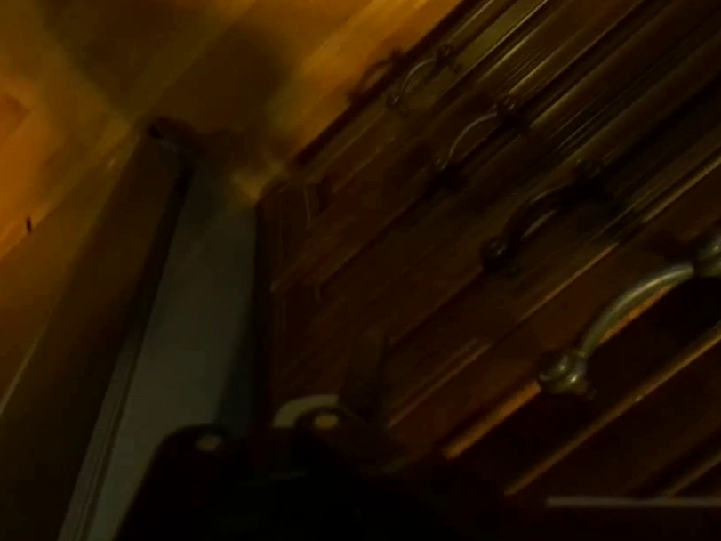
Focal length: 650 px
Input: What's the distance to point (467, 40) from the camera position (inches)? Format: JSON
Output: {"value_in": 30.6}
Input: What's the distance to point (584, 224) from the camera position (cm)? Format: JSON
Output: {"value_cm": 38.9}
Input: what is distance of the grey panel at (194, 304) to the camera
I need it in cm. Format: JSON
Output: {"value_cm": 67.3}
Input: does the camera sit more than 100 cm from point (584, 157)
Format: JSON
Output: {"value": false}
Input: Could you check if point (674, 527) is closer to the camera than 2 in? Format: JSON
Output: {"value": false}
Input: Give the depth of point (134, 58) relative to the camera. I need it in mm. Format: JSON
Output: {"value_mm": 935}
